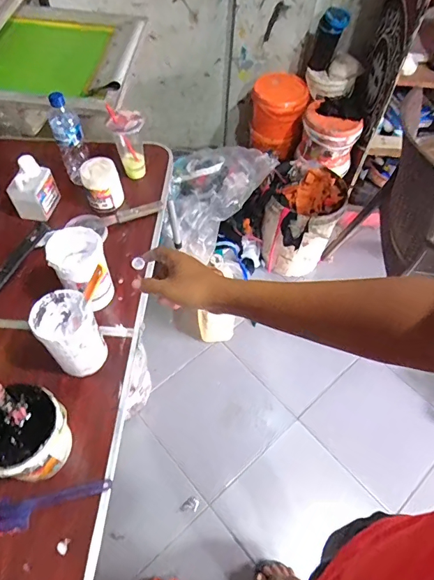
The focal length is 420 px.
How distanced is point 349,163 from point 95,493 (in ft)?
4.952

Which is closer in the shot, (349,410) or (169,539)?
(169,539)

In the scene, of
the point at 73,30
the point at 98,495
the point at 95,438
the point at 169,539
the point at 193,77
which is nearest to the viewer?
the point at 98,495

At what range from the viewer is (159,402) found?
1.437m

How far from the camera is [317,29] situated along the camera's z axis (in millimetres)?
1541

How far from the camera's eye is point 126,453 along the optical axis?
1296 mm

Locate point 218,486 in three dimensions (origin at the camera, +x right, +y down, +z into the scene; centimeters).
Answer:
(0.5, 61.5, 131.6)

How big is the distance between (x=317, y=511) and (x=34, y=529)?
3.115 ft

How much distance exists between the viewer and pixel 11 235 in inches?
40.79

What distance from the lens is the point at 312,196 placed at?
1.556 metres

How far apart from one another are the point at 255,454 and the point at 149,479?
351 mm

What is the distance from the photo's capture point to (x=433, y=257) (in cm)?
111.8

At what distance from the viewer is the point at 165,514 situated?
1244 millimetres

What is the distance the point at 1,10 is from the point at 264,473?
1583 millimetres

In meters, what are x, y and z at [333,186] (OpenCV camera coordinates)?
(0.443, -0.390, 1.588)

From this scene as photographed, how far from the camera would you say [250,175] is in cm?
156.3

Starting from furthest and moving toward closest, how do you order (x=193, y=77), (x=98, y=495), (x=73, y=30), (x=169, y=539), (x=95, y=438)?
(x=193, y=77) → (x=73, y=30) → (x=169, y=539) → (x=95, y=438) → (x=98, y=495)

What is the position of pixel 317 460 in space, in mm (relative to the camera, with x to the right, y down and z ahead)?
(335, 566, 1390)

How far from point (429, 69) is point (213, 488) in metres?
1.592

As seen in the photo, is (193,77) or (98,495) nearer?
(98,495)

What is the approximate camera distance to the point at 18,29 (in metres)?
1.363

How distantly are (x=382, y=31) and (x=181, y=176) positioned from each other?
874 mm
